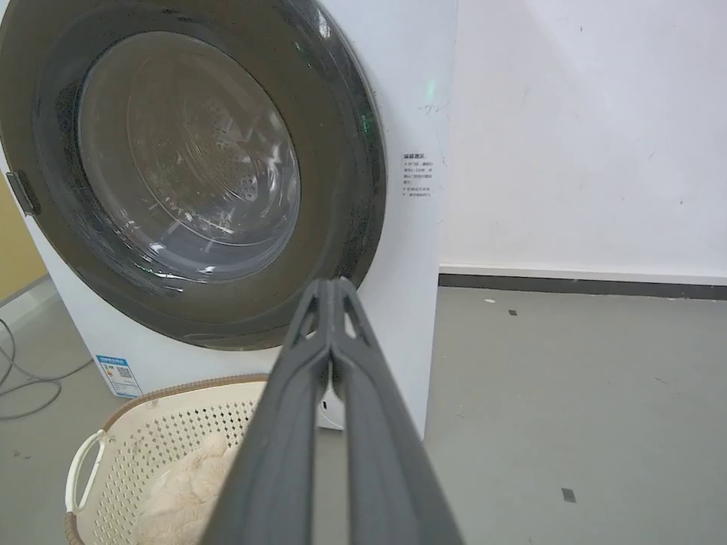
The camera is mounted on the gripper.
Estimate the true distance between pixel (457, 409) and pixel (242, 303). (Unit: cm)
Roughly 46.1 cm.
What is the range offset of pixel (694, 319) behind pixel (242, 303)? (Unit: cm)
My estimate is 42.4 cm.
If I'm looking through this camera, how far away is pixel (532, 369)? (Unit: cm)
Looks like 80.1 cm.
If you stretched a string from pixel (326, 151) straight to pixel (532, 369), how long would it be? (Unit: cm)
Somewhere around 66.3 cm.
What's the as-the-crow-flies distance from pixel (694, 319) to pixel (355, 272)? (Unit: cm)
Around 93.7 cm.
